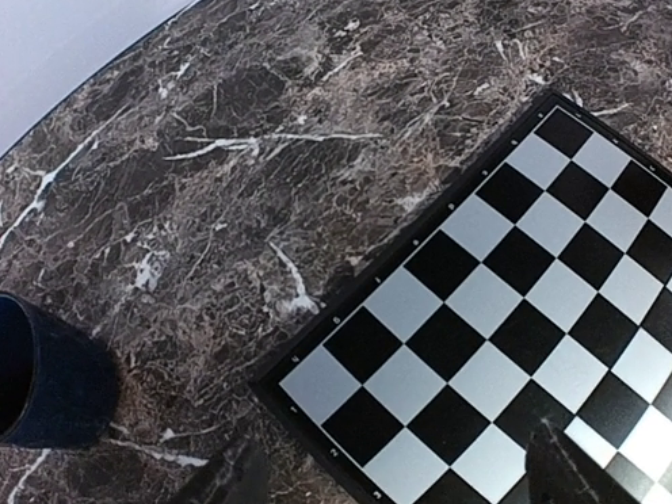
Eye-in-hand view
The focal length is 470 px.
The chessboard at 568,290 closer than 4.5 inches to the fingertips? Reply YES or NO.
NO.
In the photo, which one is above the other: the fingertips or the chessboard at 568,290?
The chessboard at 568,290.
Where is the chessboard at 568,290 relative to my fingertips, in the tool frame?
Right: 3.9 inches; down: 2.1 inches; forward: 5.7 inches.
